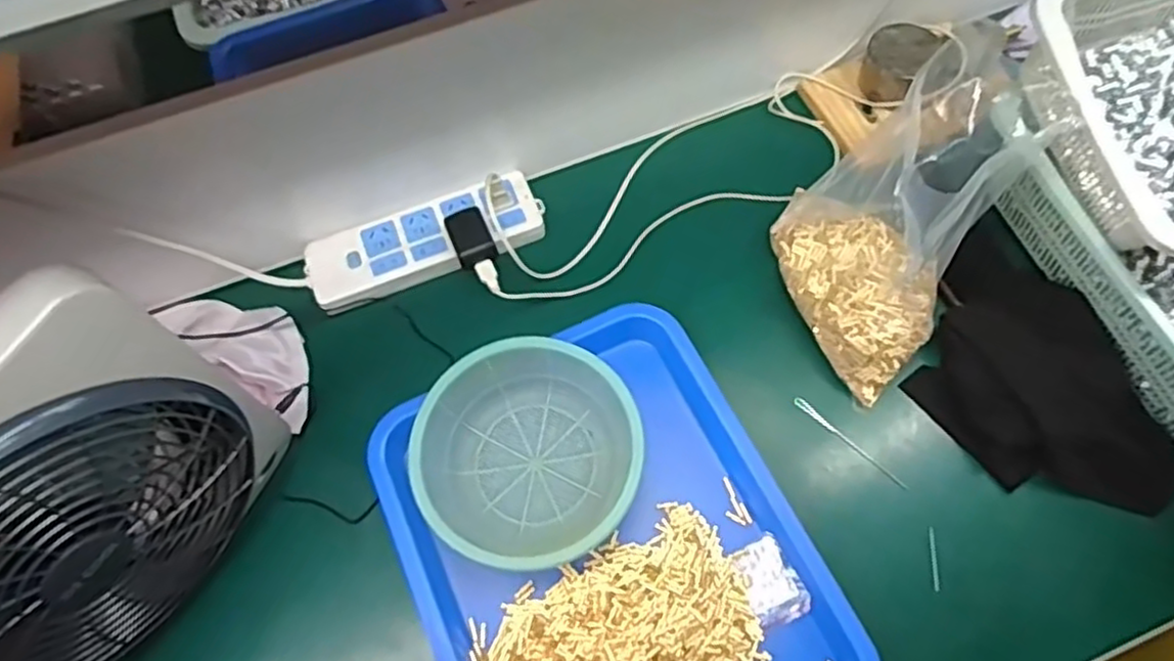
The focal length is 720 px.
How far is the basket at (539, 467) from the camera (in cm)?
61.7
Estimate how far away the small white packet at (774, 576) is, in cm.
59.0
